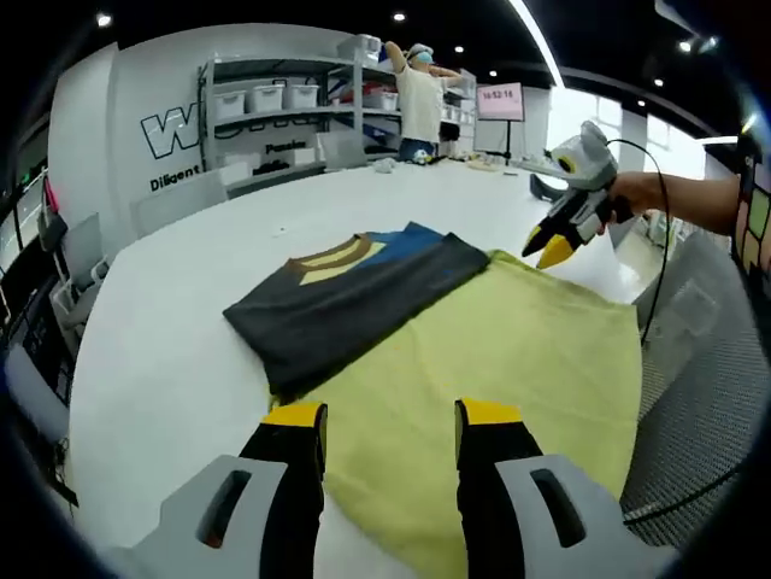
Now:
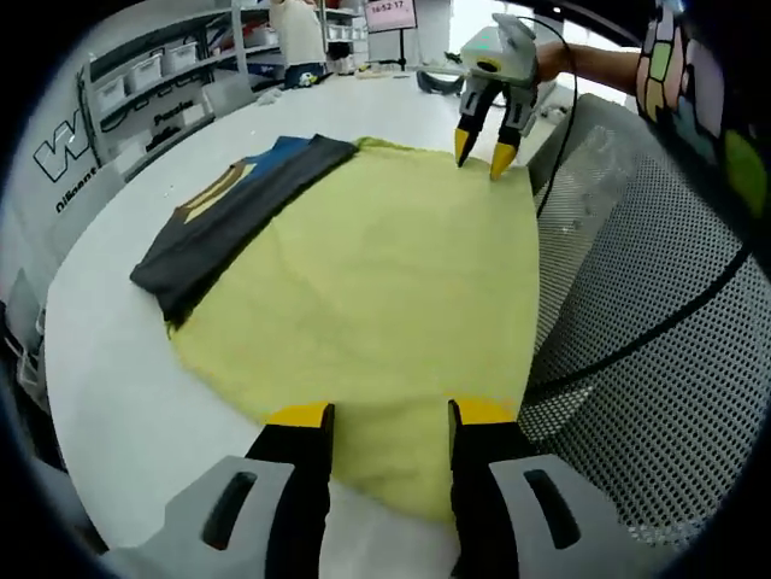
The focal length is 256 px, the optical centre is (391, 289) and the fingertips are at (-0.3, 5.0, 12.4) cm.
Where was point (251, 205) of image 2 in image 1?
[385, 296]
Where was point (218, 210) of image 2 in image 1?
[345, 286]
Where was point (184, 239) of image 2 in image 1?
[302, 304]
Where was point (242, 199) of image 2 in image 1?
[375, 285]
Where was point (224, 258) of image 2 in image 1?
[354, 350]
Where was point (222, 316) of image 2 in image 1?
[346, 412]
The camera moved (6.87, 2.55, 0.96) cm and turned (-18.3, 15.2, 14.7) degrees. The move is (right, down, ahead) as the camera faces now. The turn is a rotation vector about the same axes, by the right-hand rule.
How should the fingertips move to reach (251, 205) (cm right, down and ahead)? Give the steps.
Match in image 1: (385, 296)
Lens distortion: too large to triangulate
Depth ≈ 23.6 cm
Right of the camera ≈ -15.1 cm
Down from the camera ≈ -9.0 cm
From the fingertips = (right, down, depth) − fingertips = (-15.1, -9.0, 23.6) − (-0.3, 5.0, 12.4) = (-14.8, -14.0, 11.2) cm
Between the fingers? no
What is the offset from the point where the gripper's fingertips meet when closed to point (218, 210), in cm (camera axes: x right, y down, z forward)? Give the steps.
Match in image 1: (345, 286)
Lens distortion: too large to triangulate
Depth ≈ 23.5 cm
Right of the camera ≈ -19.8 cm
Down from the camera ≈ -9.1 cm
From the fingertips = (right, down, depth) − fingertips = (-19.8, -9.1, 23.5) − (-0.3, 5.0, 12.4) = (-19.5, -14.1, 11.1) cm
Between the fingers? no
